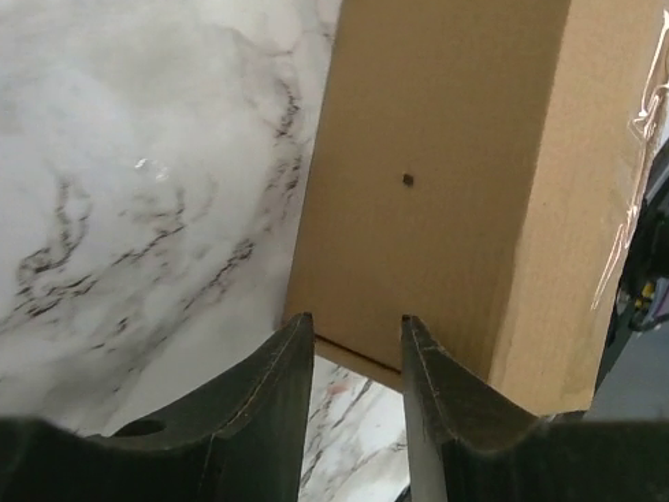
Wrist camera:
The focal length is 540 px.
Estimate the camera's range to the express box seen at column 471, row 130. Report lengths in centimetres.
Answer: About 14.7 cm from the camera.
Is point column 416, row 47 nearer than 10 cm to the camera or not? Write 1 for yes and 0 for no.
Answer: 0
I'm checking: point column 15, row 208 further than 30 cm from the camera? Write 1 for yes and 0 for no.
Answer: 0
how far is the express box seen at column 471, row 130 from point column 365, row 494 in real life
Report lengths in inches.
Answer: They're about 7.5 in apart.
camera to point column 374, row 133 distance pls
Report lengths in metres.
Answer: That's 0.175 m.
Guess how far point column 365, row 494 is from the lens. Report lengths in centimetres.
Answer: I'd say 25.9 cm.
